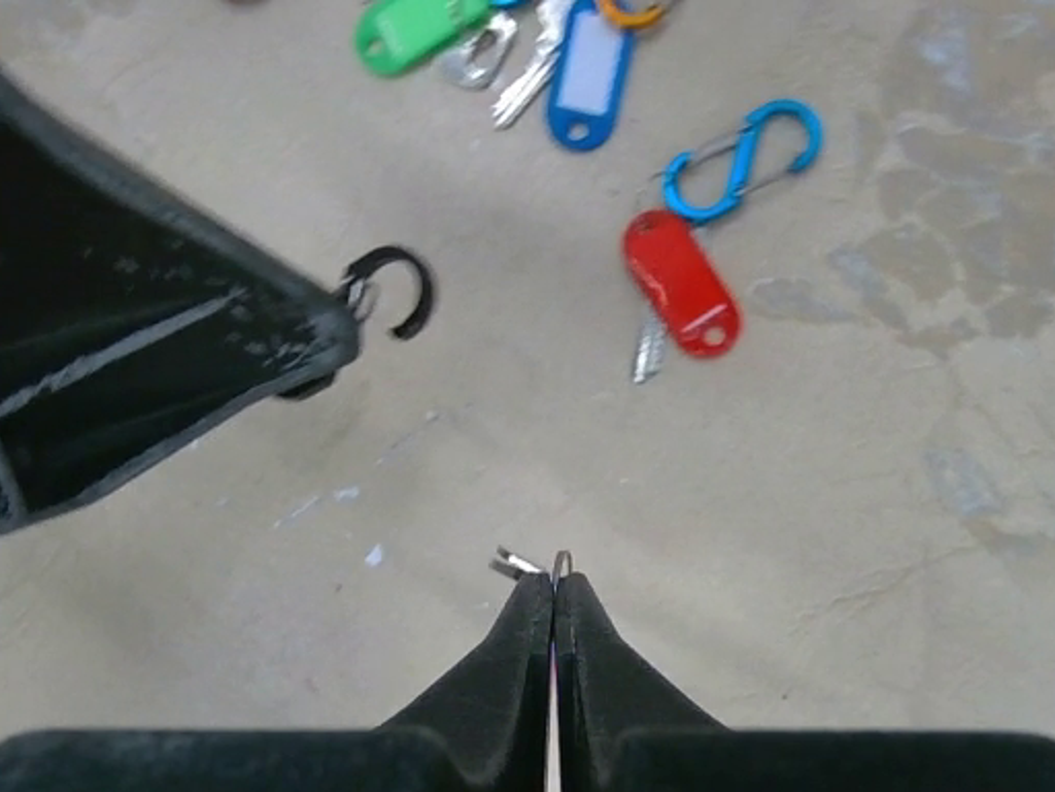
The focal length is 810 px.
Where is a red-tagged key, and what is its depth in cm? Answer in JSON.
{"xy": [666, 262], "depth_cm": 24.7}
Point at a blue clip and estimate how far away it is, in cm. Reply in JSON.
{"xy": [744, 143], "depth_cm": 24.5}
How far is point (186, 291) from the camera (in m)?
0.146
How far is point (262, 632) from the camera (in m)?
0.260
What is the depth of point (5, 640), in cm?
26.5
